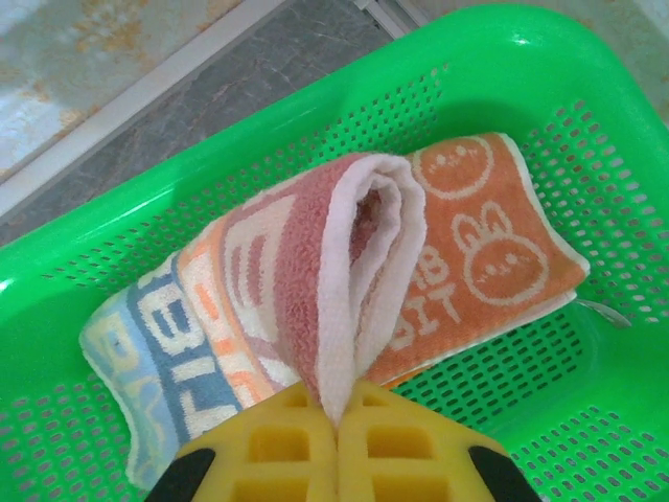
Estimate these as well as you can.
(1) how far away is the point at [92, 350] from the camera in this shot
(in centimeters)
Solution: about 23.2 cm
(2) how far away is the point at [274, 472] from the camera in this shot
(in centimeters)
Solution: about 5.9 cm
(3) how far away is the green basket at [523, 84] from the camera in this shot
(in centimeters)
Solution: about 22.7 cm
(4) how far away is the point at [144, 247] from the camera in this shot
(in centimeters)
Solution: about 23.2 cm
